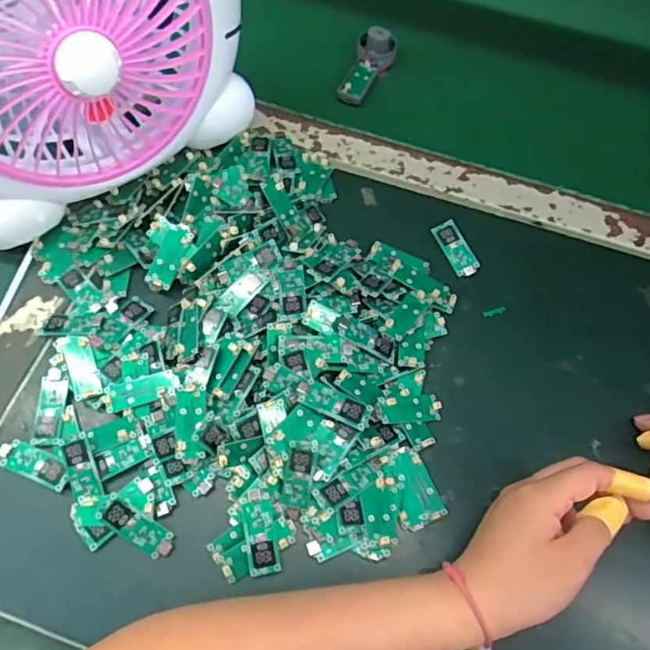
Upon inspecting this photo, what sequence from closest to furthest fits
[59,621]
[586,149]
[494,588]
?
[494,588] < [59,621] < [586,149]

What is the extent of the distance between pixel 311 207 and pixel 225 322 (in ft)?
0.406

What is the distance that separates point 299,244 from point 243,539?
0.217m

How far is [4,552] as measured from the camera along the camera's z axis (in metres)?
0.345

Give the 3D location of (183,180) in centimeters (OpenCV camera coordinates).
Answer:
(-11.7, -12.0, 44.8)

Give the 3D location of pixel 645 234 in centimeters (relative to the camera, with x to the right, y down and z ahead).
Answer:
(27.1, -7.6, 45.8)

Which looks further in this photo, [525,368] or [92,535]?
[525,368]

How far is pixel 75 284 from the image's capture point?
41.2 centimetres

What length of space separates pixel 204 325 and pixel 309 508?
0.146m

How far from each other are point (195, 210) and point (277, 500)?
23.7cm

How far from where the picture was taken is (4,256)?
0.424m

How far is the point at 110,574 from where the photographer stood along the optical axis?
0.341 meters

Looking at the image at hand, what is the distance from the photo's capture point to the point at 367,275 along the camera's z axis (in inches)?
16.58

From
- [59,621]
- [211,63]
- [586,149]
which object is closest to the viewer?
[59,621]

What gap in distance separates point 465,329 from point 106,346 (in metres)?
0.265

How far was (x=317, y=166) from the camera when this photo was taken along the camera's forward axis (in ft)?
1.553

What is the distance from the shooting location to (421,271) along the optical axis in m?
0.432

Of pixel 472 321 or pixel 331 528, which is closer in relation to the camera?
pixel 331 528

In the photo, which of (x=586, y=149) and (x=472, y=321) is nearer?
(x=472, y=321)

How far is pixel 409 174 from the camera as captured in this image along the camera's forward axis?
1.583ft

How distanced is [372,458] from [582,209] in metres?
0.291

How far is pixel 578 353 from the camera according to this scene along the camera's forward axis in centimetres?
41.1

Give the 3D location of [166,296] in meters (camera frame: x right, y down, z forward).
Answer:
(-0.122, -0.022, 0.420)
